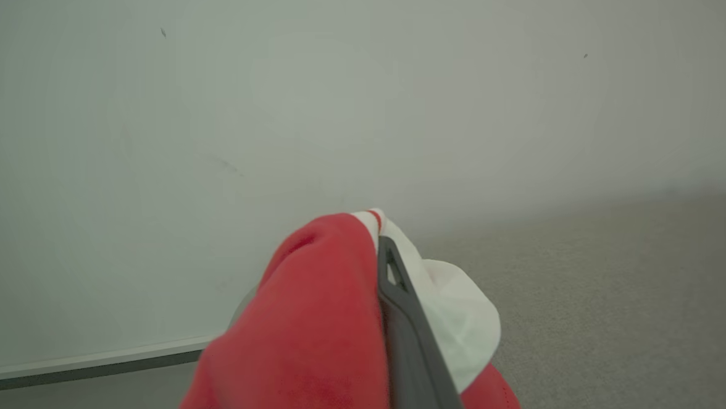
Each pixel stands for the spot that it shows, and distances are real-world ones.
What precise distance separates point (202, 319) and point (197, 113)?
38.3cm

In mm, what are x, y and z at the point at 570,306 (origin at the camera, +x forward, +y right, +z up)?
(261, 190, -94)

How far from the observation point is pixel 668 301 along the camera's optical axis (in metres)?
0.250

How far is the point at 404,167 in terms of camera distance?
0.441 metres

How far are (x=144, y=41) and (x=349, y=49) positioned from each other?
222 mm

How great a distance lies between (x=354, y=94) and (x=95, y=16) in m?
0.282

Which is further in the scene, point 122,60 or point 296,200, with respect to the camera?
point 296,200

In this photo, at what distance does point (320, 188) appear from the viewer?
44.4cm

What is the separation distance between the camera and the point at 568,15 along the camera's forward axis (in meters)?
0.357

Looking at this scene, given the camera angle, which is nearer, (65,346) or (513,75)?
(513,75)

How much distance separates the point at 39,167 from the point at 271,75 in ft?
1.086

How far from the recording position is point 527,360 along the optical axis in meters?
0.222

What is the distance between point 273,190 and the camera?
17.20 inches

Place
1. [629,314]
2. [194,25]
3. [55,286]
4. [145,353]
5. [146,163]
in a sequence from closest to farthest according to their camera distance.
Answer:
1. [629,314]
2. [194,25]
3. [146,163]
4. [55,286]
5. [145,353]

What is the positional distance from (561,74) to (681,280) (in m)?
0.280

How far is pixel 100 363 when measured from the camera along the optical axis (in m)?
0.580

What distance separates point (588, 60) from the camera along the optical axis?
385 mm

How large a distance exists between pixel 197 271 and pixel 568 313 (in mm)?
520

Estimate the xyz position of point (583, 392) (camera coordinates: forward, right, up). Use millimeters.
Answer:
(195, 158, -135)

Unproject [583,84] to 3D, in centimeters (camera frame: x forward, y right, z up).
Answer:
(40.1, 29.8, 16.3)

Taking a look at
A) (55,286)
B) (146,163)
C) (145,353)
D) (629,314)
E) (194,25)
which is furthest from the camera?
(145,353)

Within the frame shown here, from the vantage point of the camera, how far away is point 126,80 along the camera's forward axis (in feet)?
1.145

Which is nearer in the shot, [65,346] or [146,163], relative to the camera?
[146,163]
